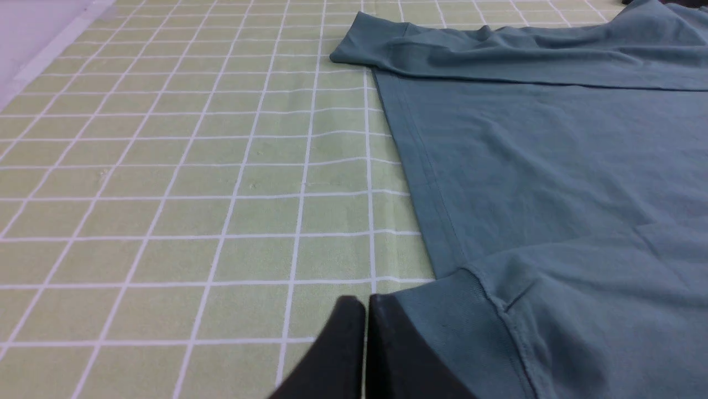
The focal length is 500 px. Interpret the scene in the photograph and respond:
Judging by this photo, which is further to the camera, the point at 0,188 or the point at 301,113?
the point at 301,113

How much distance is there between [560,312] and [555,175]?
0.126 meters

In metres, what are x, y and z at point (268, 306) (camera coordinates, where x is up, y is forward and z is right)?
(-0.055, 0.273, -0.048)

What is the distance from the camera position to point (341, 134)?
0.402m

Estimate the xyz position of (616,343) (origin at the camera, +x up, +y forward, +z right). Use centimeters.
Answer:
(-6.9, 25.1, 13.0)

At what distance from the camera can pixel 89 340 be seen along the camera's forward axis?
0.848 feet

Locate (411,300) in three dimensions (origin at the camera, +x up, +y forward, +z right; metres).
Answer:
(-0.051, 0.272, 0.030)

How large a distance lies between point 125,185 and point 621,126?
15.10 inches

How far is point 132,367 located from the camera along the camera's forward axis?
0.246 meters

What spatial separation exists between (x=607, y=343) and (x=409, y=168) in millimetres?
174

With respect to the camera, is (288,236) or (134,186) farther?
(134,186)

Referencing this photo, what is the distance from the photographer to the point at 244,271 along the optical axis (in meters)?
0.293

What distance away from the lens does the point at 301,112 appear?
432 millimetres

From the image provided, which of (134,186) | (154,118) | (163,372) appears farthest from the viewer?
(154,118)

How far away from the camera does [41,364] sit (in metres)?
0.248

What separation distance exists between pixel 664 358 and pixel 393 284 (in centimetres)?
13.8

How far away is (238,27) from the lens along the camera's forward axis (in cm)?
57.9

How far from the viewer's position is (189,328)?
0.263 meters

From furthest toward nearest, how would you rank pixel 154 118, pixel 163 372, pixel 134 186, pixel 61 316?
pixel 154 118, pixel 134 186, pixel 61 316, pixel 163 372

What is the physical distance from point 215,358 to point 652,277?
243 millimetres

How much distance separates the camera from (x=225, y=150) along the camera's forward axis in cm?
38.8

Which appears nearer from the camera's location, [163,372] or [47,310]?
[163,372]

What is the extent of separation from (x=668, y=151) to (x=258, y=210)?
1.006ft
